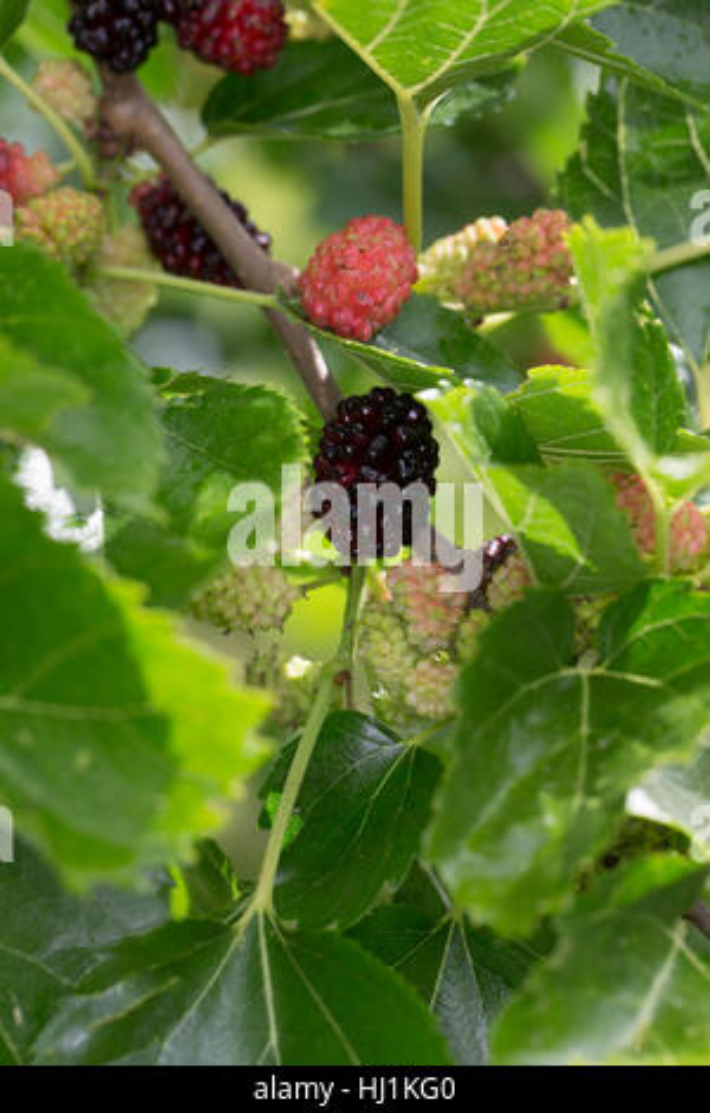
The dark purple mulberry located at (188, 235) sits 35.3cm from the camera.
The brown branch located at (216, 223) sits 33.6cm from the camera.
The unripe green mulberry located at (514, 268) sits 32.5cm from the camera.
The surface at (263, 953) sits 29.4cm from the camera.
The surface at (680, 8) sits 33.9cm from the camera.
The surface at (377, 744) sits 31.0cm from the camera.
